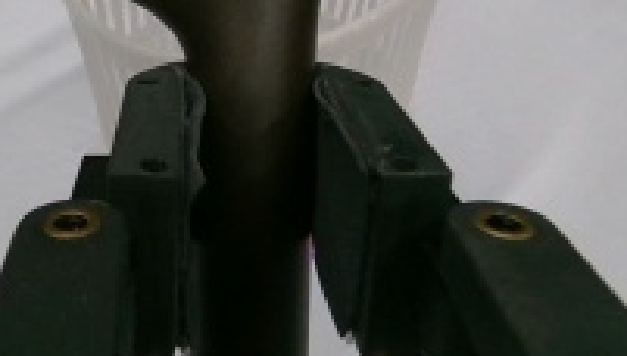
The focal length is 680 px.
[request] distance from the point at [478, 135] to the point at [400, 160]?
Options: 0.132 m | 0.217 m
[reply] 0.217 m
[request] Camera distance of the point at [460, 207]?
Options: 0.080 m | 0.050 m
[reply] 0.080 m
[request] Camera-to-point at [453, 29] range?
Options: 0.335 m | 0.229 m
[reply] 0.335 m
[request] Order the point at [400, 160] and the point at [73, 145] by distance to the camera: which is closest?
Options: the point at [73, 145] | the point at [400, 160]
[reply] the point at [400, 160]
